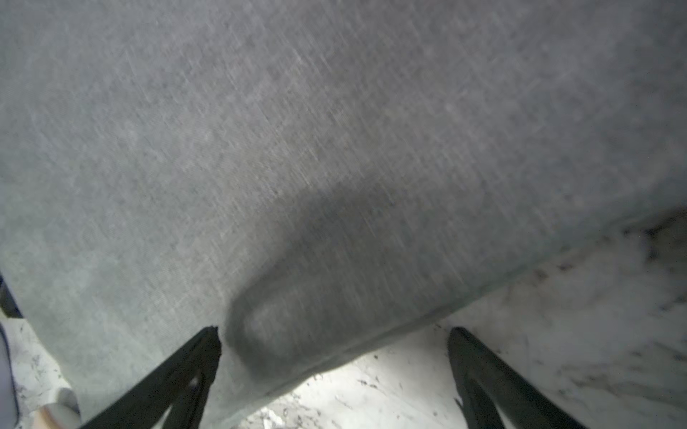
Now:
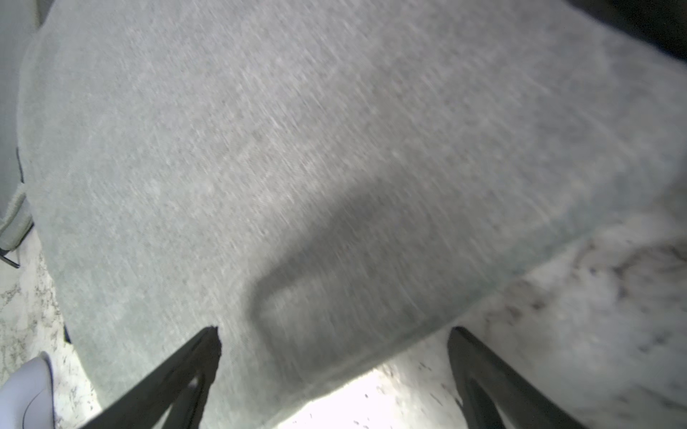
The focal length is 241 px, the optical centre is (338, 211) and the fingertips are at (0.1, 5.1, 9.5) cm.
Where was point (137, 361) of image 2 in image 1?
[112, 333]
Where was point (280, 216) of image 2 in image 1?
[298, 173]
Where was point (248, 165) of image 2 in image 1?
[260, 109]
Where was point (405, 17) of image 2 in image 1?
out of view
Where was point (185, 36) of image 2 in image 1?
out of view
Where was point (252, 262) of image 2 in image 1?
[260, 226]
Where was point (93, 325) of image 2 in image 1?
[49, 294]
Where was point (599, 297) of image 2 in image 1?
[628, 259]
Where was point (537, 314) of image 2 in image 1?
[564, 275]
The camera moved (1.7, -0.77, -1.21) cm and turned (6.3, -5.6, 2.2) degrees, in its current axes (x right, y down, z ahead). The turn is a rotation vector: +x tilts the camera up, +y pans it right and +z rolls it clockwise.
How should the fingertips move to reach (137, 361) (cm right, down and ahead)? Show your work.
In image 1: (112, 333)
Lens distortion: small
Without the rotation = (112, 333) rotated by (-6.3, 5.6, -2.2) degrees = (145, 365)
Disparity in x = 145 − 137 = 8 px, too small to triangulate
Estimated depth ≈ 14.1 cm
Right of the camera ≈ -11.8 cm
Down from the camera ≈ 8.2 cm
Offset = (right, down, depth) − fingertips = (-11.8, 8.2, 14.1) − (0.1, 5.1, 9.5) = (-11.9, 3.1, 4.6) cm
Would closing now pinch that exact spot? no
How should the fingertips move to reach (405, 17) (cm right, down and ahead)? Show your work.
In image 1: out of view, so can't triangulate
Estimated depth ≈ 8.9 cm
Right of the camera ≈ 2.5 cm
Down from the camera ≈ -6.7 cm
Offset = (right, down, depth) − fingertips = (2.5, -6.7, 8.9) − (0.1, 5.1, 9.5) = (2.4, -11.8, -0.6) cm
Would closing now pinch that exact spot? no
